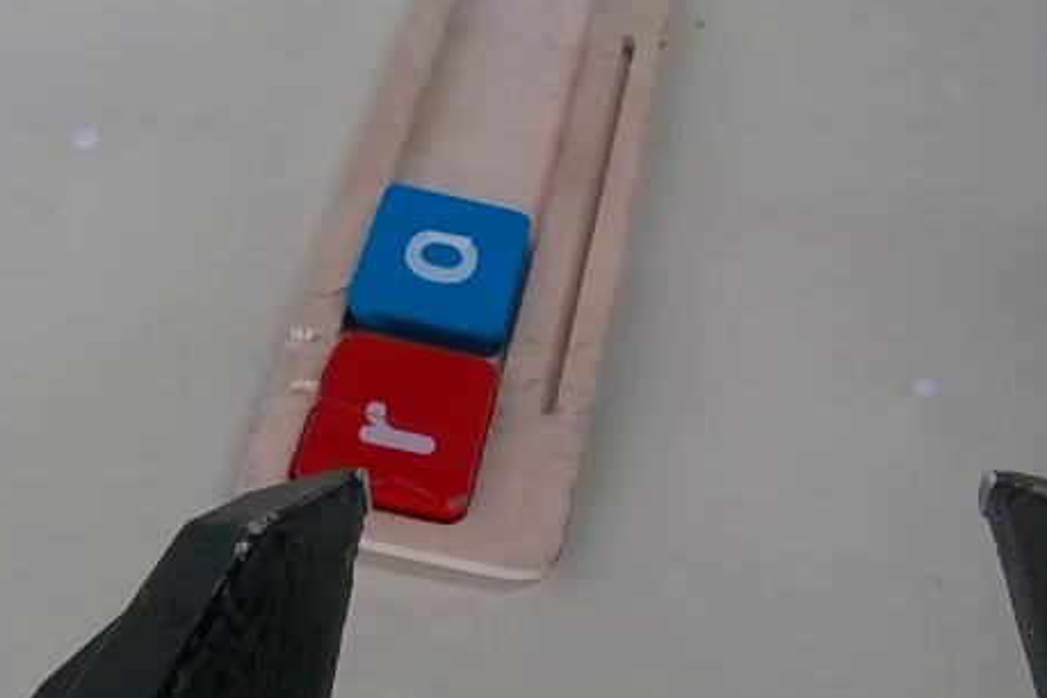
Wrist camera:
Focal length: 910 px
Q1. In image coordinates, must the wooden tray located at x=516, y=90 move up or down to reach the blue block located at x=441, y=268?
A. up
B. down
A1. B

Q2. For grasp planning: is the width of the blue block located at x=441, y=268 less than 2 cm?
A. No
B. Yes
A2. A

